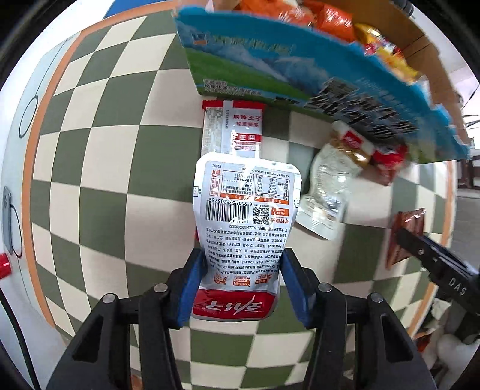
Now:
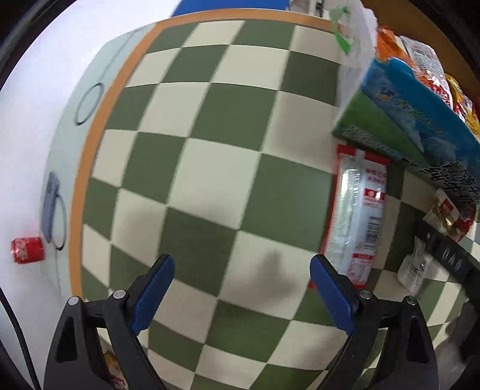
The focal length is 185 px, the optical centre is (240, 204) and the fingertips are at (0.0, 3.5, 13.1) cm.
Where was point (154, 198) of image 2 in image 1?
[72, 183]
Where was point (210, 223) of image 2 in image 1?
[106, 193]
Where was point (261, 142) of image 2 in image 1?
[142, 116]
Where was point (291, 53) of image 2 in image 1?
[176, 35]
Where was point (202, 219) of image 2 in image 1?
[101, 190]
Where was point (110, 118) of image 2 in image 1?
[43, 125]
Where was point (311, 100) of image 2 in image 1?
[184, 71]
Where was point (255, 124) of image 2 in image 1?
[137, 102]
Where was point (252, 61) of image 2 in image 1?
[142, 51]
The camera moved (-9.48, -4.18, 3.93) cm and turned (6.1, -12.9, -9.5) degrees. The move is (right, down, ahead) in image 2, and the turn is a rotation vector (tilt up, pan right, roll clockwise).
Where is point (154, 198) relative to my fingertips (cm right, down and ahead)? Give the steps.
Same point in image 1: (72, 183)
Lens distortion: too large to triangulate
Depth ≈ 15.6 cm
Right of the camera ≈ -7.8 cm
Down from the camera ≈ -0.5 cm
From the fingertips = (right, down, depth) - fingertips = (-7.8, -0.5, 15.6) - (0.0, 3.5, 13.1) = (-7.8, -4.0, 2.5) cm
Is that point where the fingertips would close? no
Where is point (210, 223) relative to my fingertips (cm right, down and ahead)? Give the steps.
Same point in image 1: (106, 193)
Lens distortion: too large to triangulate
Depth ≈ 14.7 cm
Right of the camera = (x - centre x) · depth / focal length = (210 - 240) · 14.7 / 185 = -2.4 cm
Down from the camera = (y - centre y) · depth / focal length = (223 - 204) · 14.7 / 185 = 1.5 cm
From the fingertips = (right, down, depth) - fingertips = (-2.4, 1.5, 14.7) - (0.0, 3.5, 13.1) = (-2.4, -2.0, 1.6) cm
Is that point where the fingertips would close? no
